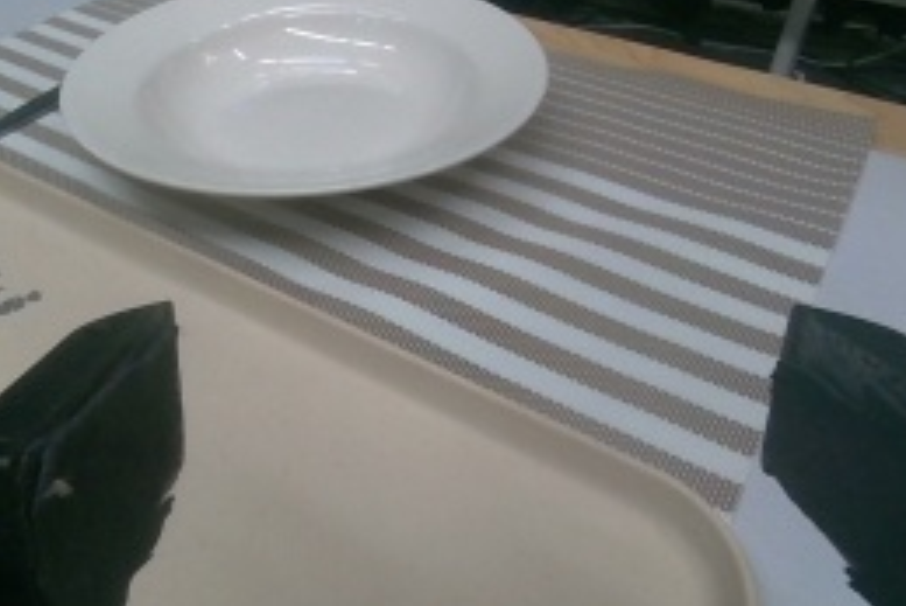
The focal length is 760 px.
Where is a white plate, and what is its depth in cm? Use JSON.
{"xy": [313, 85], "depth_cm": 38.3}
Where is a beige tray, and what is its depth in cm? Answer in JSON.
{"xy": [432, 565], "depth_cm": 19.8}
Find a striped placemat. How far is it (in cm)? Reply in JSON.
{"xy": [592, 267], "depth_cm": 28.6}
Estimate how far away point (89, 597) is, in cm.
7.0
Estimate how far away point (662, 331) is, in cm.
26.2
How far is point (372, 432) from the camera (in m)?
0.229
